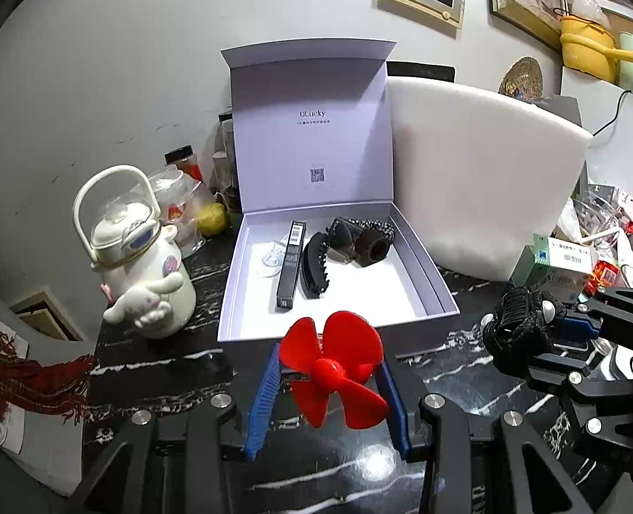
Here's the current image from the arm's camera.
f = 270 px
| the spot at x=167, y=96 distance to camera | 0.425 metres |
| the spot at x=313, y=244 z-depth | 0.360 metres |
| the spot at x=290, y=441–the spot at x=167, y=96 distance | 0.606 metres |
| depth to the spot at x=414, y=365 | 0.248 metres |
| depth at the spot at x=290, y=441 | 0.196 metres |
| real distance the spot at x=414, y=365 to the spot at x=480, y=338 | 0.093 metres |
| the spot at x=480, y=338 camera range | 0.263 metres |
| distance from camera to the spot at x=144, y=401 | 0.220 metres |
